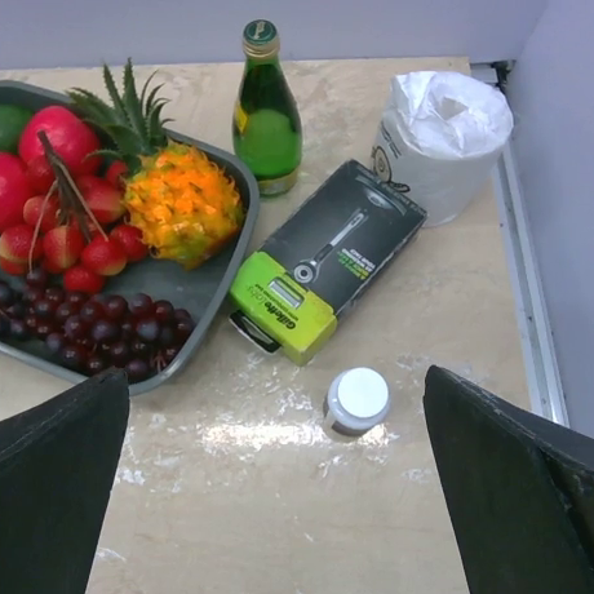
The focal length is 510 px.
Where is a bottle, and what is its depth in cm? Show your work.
Pixel: (265, 119)
Opposite edges: (235, 107), (296, 107)
Size in the image = 296 − 235 = 61 px
Physical size ≈ 5.4 cm
Distance from the camera = focal length × physical size / size in the image = 510 × 5.4 / 61 = 45.1 cm
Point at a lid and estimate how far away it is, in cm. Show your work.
Pixel: (260, 41)
Opposite edges: (243, 39), (279, 39)
Size in the image = 279 − 243 = 36 px
Physical size ≈ 2.7 cm
Distance from the camera = focal length × physical size / size in the image = 510 × 2.7 / 36 = 38.2 cm
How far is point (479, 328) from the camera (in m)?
0.50
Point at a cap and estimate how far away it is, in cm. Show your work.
Pixel: (357, 406)
Opposite edges: (357, 368), (357, 434)
Size in the image = 434 − 368 = 66 px
Physical size ≈ 5.4 cm
Distance from the camera = focal length × physical size / size in the image = 510 × 5.4 / 66 = 41.7 cm
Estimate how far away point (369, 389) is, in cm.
38.9
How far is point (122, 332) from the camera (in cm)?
43.5
